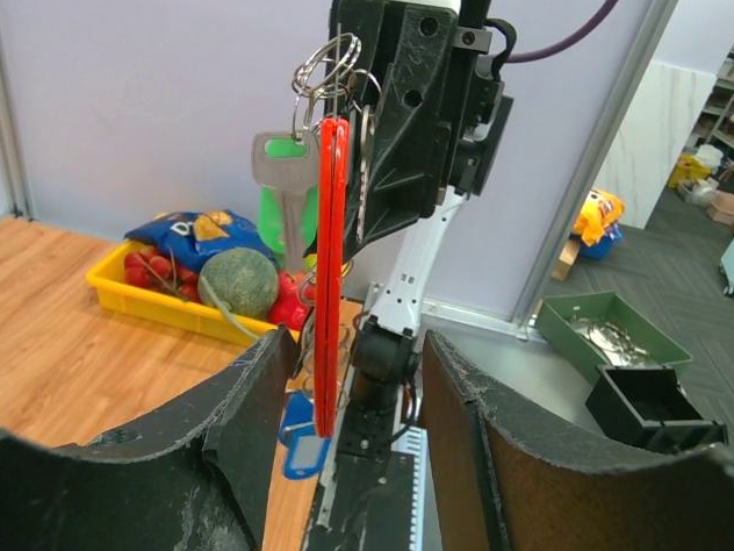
Looking at the spot at pixel 94,277 and the silver key @ 286,188, the camera sits closer to the silver key @ 286,188.
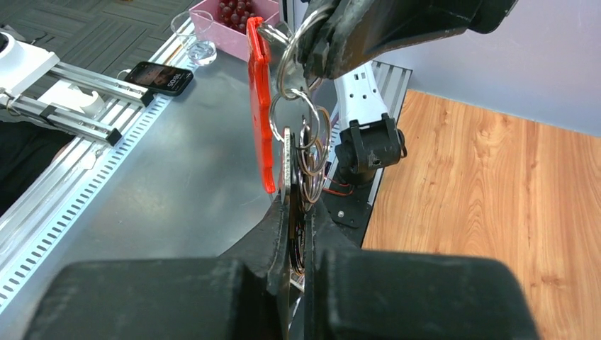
Looking at the red tag @ 261,106 and the spot at pixel 104,169, the camera sits closer to the red tag @ 261,106.
